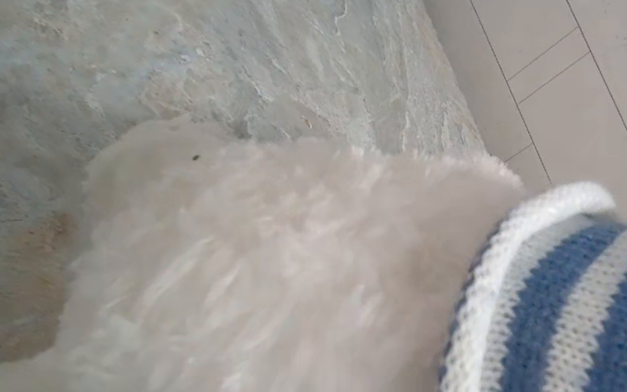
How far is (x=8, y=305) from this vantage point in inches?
10.66

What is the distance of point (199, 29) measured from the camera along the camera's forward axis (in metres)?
0.44

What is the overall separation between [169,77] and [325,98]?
0.489ft

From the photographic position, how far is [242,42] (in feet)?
1.53

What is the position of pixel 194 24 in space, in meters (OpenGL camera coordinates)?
(-0.080, 0.116, -0.443)

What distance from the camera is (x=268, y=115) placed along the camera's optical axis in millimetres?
444

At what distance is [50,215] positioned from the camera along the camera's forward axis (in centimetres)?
30.3

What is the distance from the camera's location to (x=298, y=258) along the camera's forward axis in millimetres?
116

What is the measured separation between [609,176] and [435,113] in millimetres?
259

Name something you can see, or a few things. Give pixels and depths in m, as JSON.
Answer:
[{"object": "blue-and-white striped shirt", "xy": [615, 385], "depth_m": 0.073}]

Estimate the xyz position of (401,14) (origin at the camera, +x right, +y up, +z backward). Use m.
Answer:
(0.121, 0.220, -0.708)

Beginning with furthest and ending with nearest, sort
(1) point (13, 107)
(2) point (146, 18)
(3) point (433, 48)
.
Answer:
(3) point (433, 48) → (2) point (146, 18) → (1) point (13, 107)

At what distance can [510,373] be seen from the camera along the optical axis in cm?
8.2

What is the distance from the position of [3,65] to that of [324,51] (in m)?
0.28

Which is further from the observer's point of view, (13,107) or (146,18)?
(146,18)

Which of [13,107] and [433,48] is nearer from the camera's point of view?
[13,107]

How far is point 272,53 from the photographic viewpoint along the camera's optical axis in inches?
19.20

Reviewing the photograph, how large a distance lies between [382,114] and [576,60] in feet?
1.08
